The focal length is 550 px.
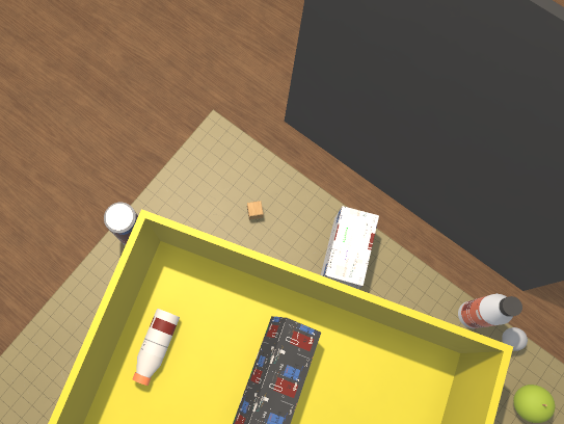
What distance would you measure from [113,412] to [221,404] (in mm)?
189

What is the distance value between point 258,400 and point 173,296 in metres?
0.248

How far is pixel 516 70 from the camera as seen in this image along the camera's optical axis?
99.1cm

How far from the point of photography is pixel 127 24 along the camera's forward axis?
1841mm

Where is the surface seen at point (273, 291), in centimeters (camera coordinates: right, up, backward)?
(-1.5, -14.6, -100.9)

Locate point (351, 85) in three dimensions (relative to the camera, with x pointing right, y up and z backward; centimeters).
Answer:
(16.6, 30.3, -136.0)

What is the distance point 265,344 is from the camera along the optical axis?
37.14 inches

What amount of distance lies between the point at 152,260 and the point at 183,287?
3.05 inches

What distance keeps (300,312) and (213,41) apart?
115.8 cm

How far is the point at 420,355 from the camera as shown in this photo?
0.997m

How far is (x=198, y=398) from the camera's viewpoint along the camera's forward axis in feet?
3.115

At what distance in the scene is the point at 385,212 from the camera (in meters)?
1.725

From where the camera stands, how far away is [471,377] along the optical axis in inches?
36.24

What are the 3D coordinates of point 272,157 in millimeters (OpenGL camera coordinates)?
(-19, 106, -1082)

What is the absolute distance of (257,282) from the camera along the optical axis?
1.012 metres

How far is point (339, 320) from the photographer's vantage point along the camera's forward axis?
1.004 metres

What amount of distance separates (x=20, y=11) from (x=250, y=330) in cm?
148.4

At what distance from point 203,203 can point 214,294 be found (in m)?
0.177
